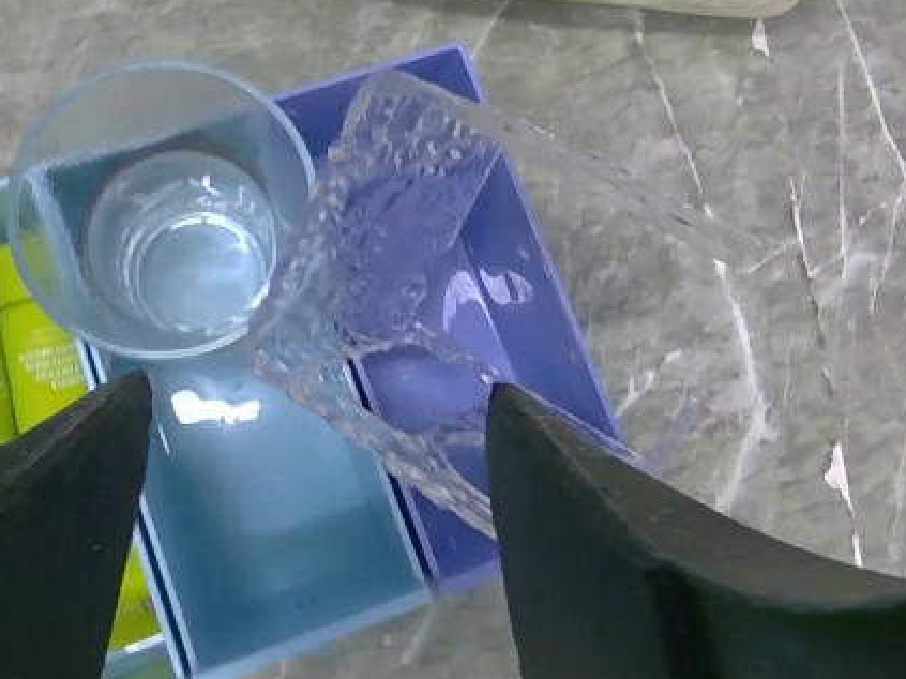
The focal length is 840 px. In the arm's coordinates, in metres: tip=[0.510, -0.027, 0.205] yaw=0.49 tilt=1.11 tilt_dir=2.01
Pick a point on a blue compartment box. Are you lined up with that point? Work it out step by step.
Blue compartment box: at (275, 557)
Where the gripper would land if lowered vertically: (291, 450)
Gap right in the picture: about -0.006 m
Gap up in the picture: about -0.040 m
Picture right, in the arm's axes = (cos(yaw), sin(yaw)) = (cos(0.49), sin(0.49)) = (0.882, 0.471)
Picture up, in the arm's axes = (-sin(yaw), cos(yaw)) = (-0.471, 0.882)
Move = gap right * picture right + gap up * picture up = -0.006 * (0.882, 0.471) + (-0.040) * (-0.471, 0.882) = (0.014, -0.038) m
New position = tip + move = (0.510, -0.027) + (0.014, -0.038) = (0.524, -0.065) m
Distance to move = sqrt(0.014^2 + (-0.038)^2) = 0.040 m
Lined up (within 0.02 m)? 0.040 >= 0.02, so no
